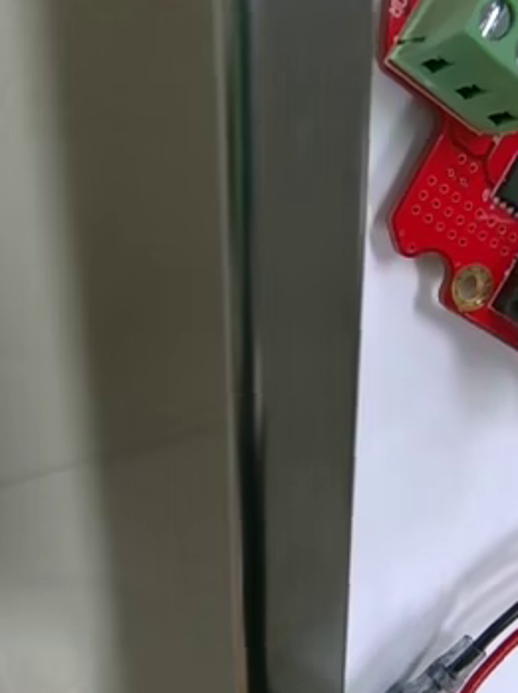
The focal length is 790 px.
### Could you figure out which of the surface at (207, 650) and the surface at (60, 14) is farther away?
The surface at (207, 650).

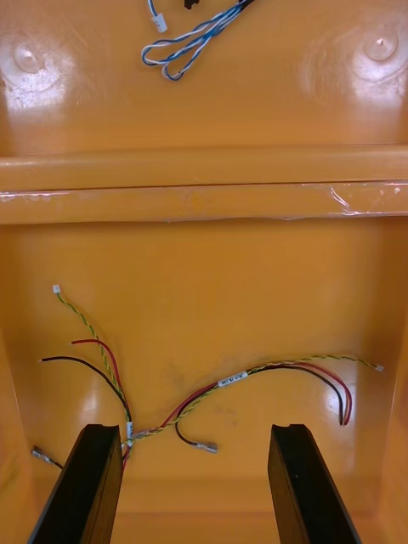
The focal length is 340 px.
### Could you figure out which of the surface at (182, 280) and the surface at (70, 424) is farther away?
The surface at (70, 424).

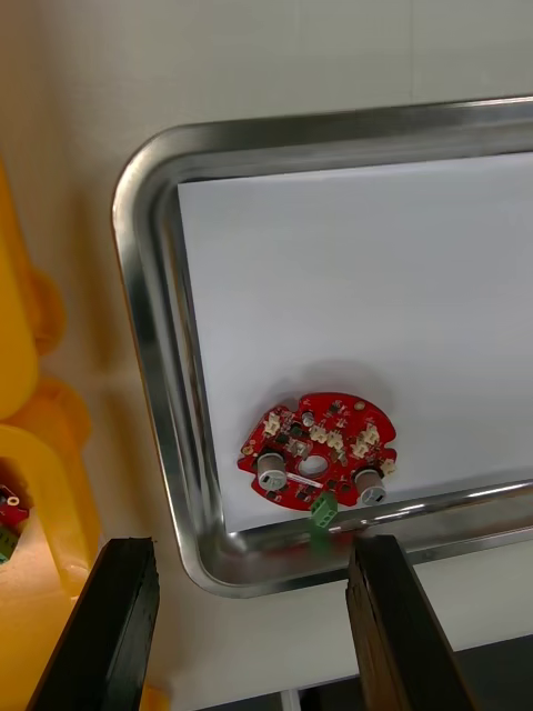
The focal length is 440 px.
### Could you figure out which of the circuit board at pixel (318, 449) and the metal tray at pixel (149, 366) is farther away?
The circuit board.

